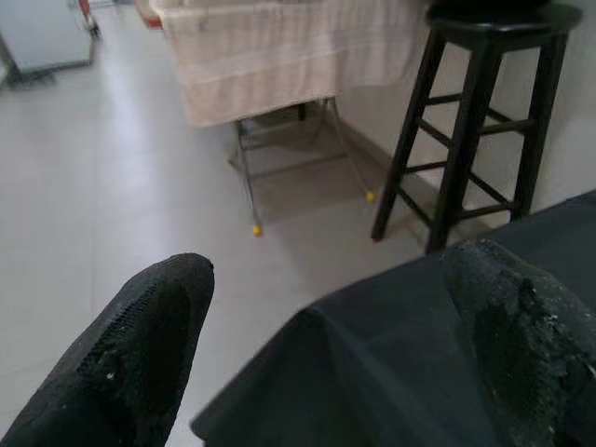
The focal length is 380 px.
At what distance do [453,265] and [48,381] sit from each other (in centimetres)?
8.9

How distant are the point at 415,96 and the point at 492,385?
890mm

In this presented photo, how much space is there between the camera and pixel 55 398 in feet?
0.187

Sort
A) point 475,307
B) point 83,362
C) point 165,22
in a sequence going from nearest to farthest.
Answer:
point 83,362
point 475,307
point 165,22

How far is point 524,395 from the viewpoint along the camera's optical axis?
0.224 feet

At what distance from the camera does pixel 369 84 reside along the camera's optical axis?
0.947 metres

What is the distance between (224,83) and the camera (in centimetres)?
80.8

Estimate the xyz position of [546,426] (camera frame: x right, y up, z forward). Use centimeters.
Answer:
(4.3, -3.6, 6.5)

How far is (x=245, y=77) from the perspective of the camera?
819mm

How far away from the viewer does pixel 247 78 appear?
0.822 m

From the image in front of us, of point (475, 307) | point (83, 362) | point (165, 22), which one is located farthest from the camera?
point (165, 22)

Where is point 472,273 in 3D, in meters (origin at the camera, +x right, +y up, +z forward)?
(0.040, -0.012, 0.086)

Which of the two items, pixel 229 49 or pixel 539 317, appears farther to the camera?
pixel 229 49

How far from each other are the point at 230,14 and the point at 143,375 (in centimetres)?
81.2

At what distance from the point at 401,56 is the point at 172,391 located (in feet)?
3.315

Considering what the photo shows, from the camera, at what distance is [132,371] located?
65mm

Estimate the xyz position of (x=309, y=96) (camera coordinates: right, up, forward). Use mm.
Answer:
(26, 293, 900)

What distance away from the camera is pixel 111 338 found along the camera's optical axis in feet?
0.208

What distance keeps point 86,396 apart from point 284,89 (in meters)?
0.872

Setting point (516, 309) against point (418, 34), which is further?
point (418, 34)

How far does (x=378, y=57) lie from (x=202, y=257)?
938 mm

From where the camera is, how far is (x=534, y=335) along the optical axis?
66 millimetres

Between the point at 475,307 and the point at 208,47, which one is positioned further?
the point at 208,47
